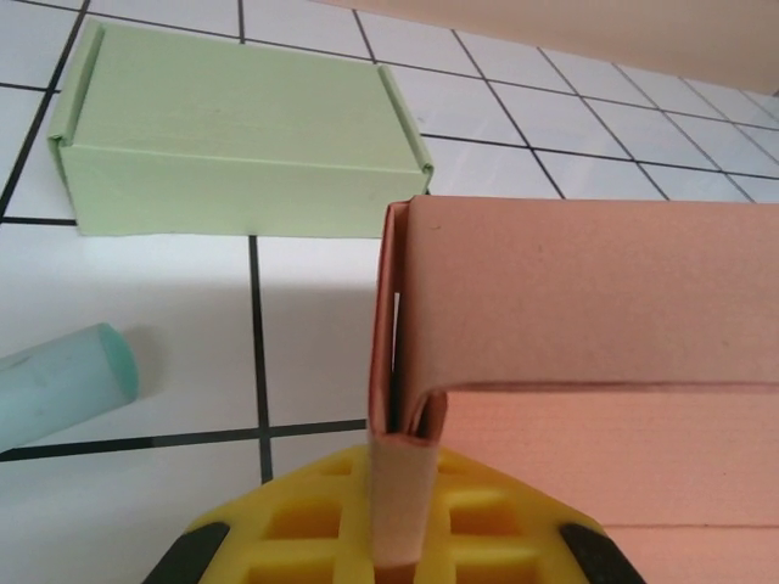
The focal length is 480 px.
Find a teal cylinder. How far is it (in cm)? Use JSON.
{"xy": [61, 383], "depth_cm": 12.7}
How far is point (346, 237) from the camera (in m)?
0.24
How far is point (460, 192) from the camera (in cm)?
29.0
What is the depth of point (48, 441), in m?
0.14
